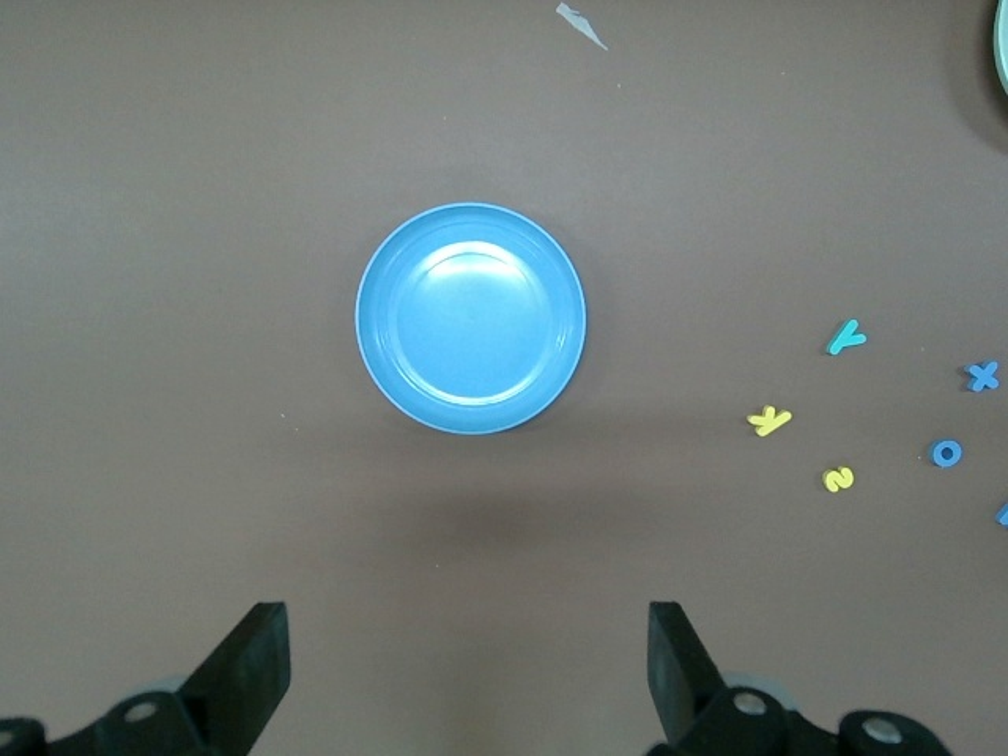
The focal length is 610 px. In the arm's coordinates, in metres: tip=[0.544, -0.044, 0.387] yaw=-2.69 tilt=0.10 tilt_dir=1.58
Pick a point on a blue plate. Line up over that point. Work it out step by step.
Blue plate: pixel (470, 298)
Going straight down, the gripper lands at: (516, 377)
Error right in the image ~ -0.040 m
Error up in the image ~ 0.069 m
Image right, in the arm's axes = (cos(yaw), sin(yaw)) = (cos(-2.69), sin(-2.69)) = (-0.900, -0.436)
Image up, in the arm's axes = (-sin(yaw), cos(yaw)) = (0.436, -0.900)
Move = error right * image right + error up * image up = -0.040 * (-0.900, -0.436) + 0.069 * (0.436, -0.900) = (0.066, -0.045) m
Goal = tip + move = (0.544, -0.044) + (0.066, -0.045) = (0.610, -0.089) m
Distance to move = sqrt(0.066**2 + (-0.045)**2) = 0.080 m
Lined up to begin with (within 0.02 m)? 0.080 >= 0.02, so no
